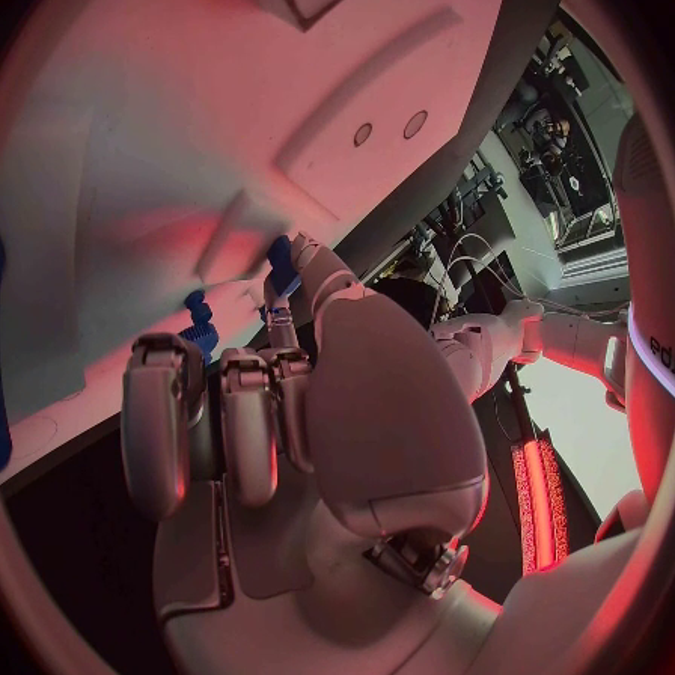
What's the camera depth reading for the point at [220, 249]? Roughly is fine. 9 cm
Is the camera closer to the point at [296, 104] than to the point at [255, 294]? yes
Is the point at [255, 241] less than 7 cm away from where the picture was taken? no
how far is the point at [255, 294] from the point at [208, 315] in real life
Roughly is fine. 6 cm
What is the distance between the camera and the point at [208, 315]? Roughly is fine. 11 cm
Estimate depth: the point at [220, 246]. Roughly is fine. 9 cm
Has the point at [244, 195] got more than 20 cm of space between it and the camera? no
